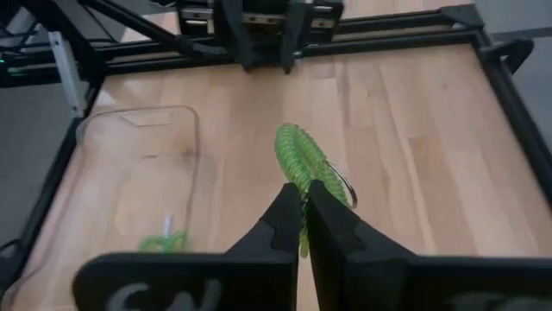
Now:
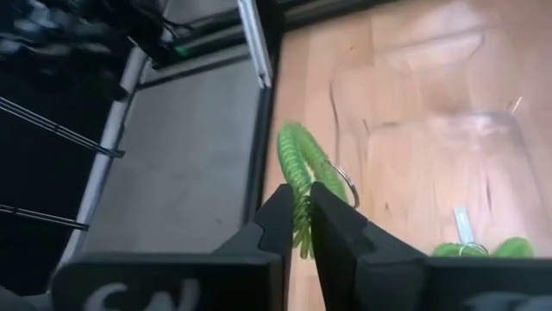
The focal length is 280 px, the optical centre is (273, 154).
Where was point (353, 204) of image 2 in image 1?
[110, 211]
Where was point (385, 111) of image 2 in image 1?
[152, 146]
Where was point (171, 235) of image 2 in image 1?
hidden
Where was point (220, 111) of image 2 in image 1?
hidden
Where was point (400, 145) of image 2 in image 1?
[152, 171]
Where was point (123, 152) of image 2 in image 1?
out of view
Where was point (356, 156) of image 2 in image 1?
[123, 177]
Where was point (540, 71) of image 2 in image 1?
[237, 132]
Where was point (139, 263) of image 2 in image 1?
on the gripper
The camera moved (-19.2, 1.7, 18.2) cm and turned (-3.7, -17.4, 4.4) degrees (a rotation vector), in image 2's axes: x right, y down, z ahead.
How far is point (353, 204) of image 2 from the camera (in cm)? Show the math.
Same point in image 1: (110, 211)
Lens distortion: small
With the camera's turn undone = (110, 211) rotated by (3.7, 17.4, -4.4) degrees = (214, 195)
Disparity in x = 214 - 353 = -139 px
Pixels from centre = 214 - 273 = -59 px
Depth = (focal length · move right - pixels from centre · move ahead) / disparity = (280 · (-19.2) - (-59) · 18.2) / (-139) = (-5376 - (-1073.8)) / (-139) = -4302.2 / (-139) = 31.0 cm
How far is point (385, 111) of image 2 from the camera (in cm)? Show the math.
Same point in image 1: (152, 146)
Lens distortion: small
With the camera's turn undone = (152, 146) rotated by (3.7, 17.4, -4.4) degrees = (243, 135)
Disparity in x = 243 - 385 = -142 px
Pixels from centre = 243 - 273 = -30 px
Depth = (focal length · move right - pixels from centre · move ahead) / disparity = (280 · (-19.2) - (-30) · 18.2) / (-142) = (-5376 - (-546)) / (-142) = -4830 / (-142) = 34.0 cm
